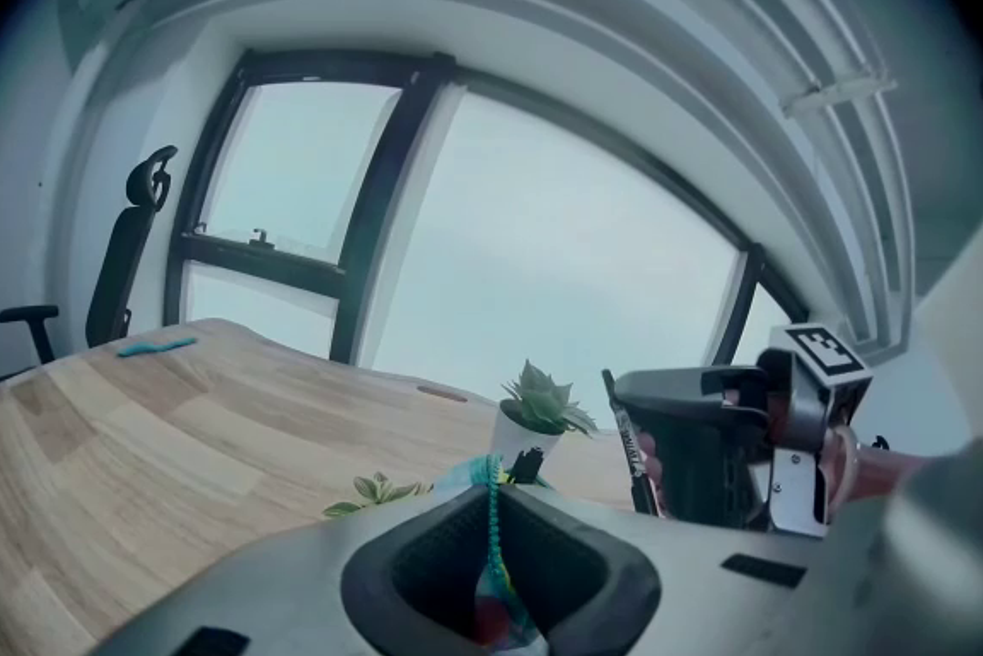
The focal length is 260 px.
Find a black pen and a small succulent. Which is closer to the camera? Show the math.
Black pen: pixel (642, 489), depth ≈ 13.6 cm
Small succulent: pixel (540, 407), depth ≈ 35.4 cm
Depths: 13.6 < 35.4
Closer: black pen
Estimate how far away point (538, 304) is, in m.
0.95
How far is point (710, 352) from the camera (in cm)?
110.1
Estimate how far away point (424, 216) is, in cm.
82.4
